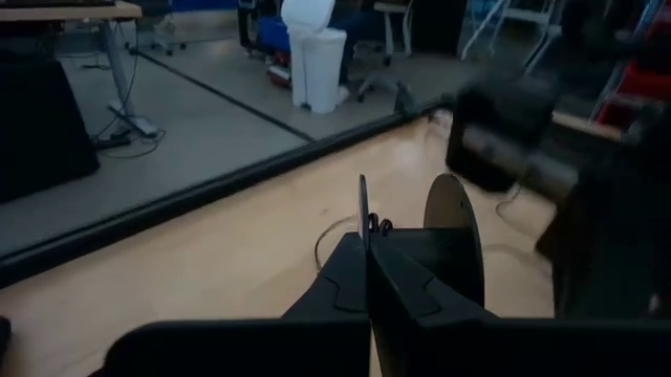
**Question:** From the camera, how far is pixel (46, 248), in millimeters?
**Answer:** Estimated at 271 millimeters.

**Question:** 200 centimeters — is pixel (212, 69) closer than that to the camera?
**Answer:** no

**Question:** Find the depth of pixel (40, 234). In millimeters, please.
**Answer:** Around 1360 millimeters.

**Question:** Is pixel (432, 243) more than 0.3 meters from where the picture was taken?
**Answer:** no

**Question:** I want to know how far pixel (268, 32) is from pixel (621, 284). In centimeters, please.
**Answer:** They're about 342.6 centimeters apart.

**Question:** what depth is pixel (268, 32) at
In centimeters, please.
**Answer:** Depth: 310.4 centimeters.

